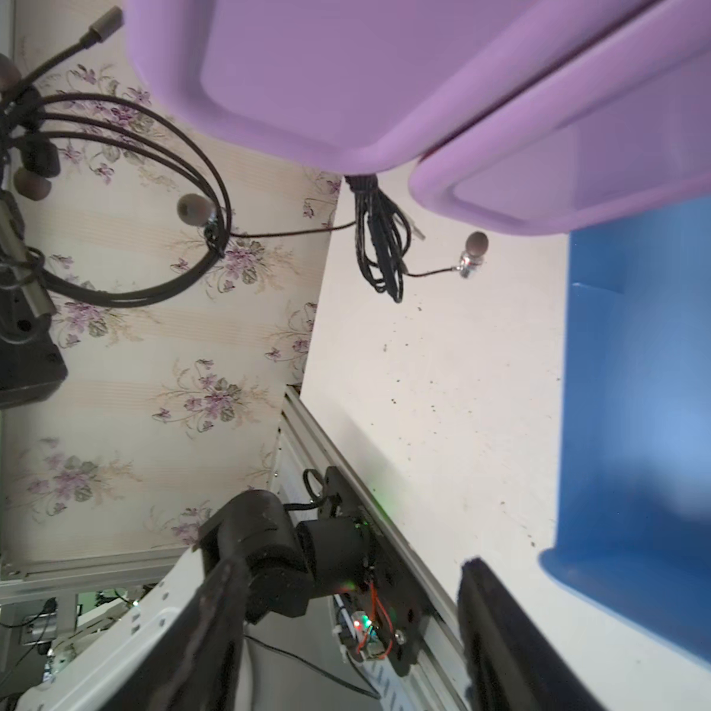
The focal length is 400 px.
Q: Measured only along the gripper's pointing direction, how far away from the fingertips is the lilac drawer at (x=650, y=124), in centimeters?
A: 3.7 centimeters more.
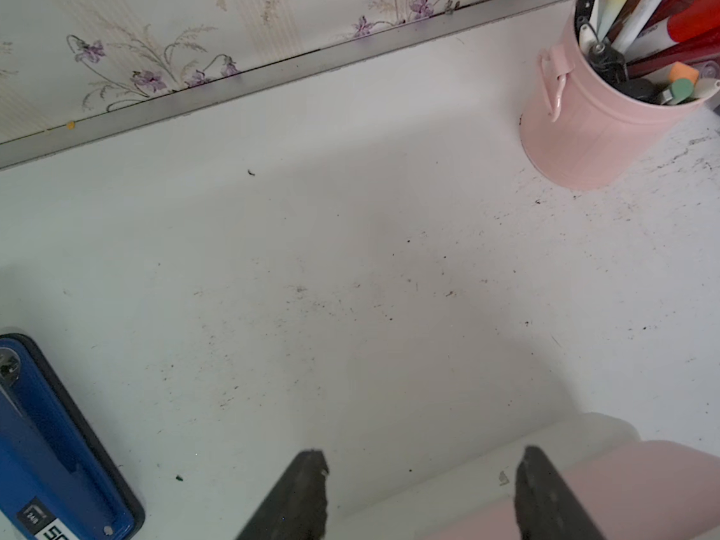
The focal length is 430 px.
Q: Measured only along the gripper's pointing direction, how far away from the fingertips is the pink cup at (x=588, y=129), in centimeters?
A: 20.1 centimeters more.
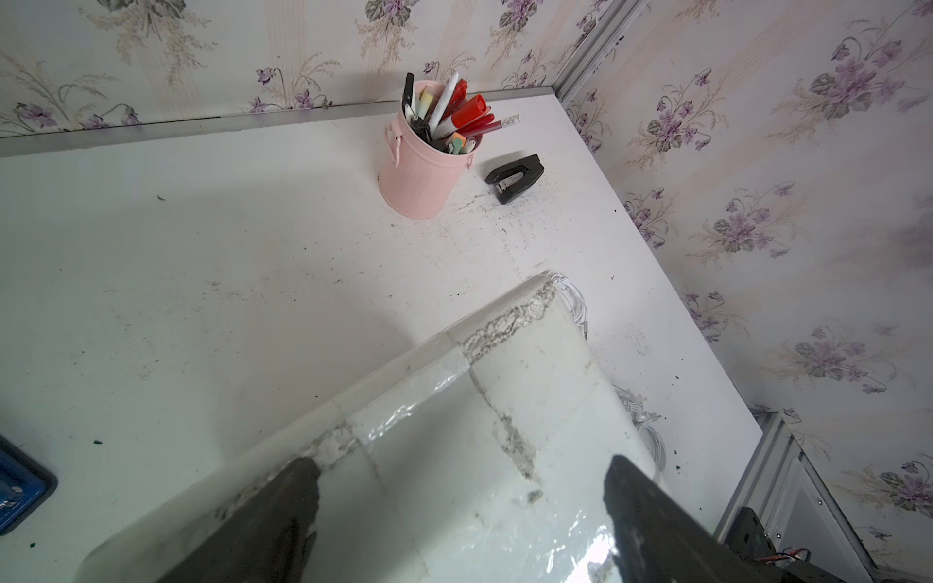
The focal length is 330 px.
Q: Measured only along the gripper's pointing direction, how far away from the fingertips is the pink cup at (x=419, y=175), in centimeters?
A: 30.8 centimeters more.
